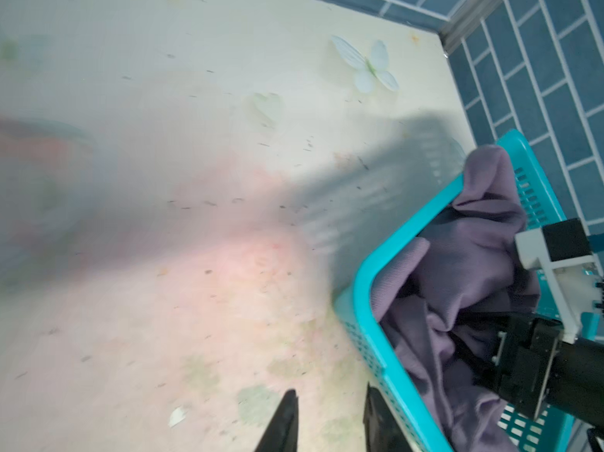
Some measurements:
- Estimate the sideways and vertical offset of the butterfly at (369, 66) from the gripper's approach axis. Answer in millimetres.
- right by 50 mm, up by 124 mm
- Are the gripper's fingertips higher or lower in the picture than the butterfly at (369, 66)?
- lower
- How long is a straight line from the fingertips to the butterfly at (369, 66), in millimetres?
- 390 mm
